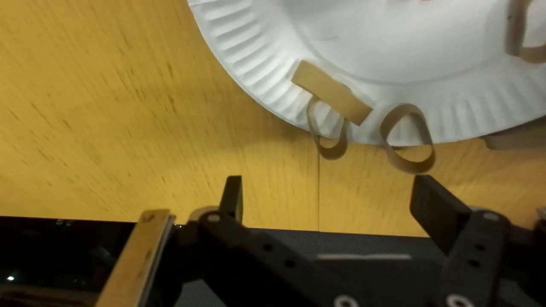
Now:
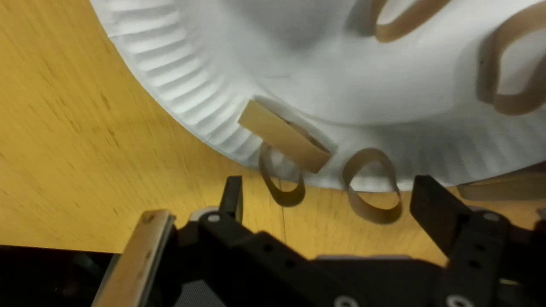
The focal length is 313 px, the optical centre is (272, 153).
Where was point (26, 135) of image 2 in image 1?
[94, 105]
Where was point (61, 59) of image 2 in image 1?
[137, 31]
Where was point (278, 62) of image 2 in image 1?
[328, 24]
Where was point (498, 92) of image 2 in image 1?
[524, 45]
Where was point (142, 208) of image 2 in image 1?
[189, 175]
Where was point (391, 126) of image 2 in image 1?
[425, 82]
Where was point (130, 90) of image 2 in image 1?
[193, 57]
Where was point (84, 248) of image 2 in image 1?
[128, 219]
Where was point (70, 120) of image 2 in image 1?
[136, 89]
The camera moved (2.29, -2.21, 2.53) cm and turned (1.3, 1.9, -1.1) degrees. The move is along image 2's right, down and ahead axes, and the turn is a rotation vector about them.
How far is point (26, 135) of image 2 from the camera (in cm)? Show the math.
In image 1: (94, 105)
Lens distortion: small
Corrected for the turn = (94, 105) rotated by (-1.3, -1.9, 1.1) degrees = (82, 108)
Shift in x = 82 - 26 = 56 px
Pixels from centre = 82 - 272 = -190 px
Depth = (focal length * move right - pixels from centre * move ahead) / shift = (313 * 2.29 - (-190) * 2.53) / 56 = (716.77 - (-480.7)) / 56 = 1197.47 / 56 = 21.4 cm
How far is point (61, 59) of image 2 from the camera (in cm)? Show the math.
In image 1: (137, 31)
Lens distortion: small
Corrected for the turn = (137, 31) rotated by (-1.3, -1.9, 1.1) degrees = (128, 35)
Shift in x = 128 - 61 = 67 px
Pixels from centre = 128 - 272 = -144 px
Depth = (focal length * move right - pixels from centre * move ahead) / shift = (313 * 2.29 - (-144) * 2.53) / 67 = (716.77 - (-364.32)) / 67 = 1081.09 / 67 = 16.1 cm
